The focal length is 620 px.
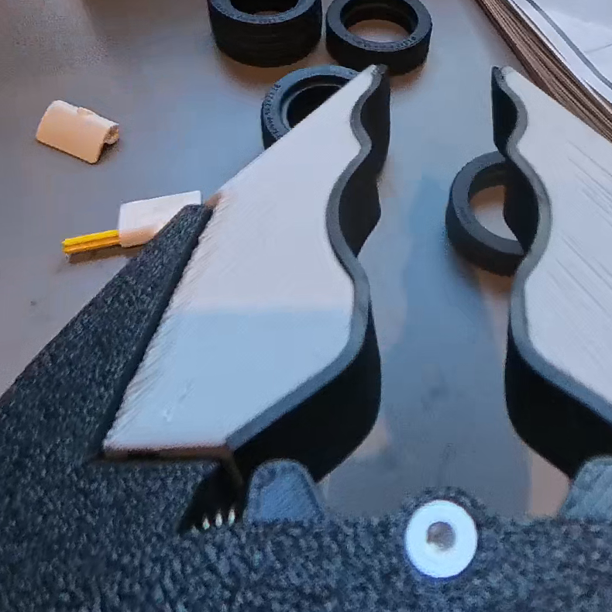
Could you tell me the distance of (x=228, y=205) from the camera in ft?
0.322

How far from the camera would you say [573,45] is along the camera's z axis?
210 millimetres

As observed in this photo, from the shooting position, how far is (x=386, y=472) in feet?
0.584

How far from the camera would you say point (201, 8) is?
0.258 metres

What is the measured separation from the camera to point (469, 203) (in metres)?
0.208

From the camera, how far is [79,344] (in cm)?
8.3

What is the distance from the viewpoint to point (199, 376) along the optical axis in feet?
0.254
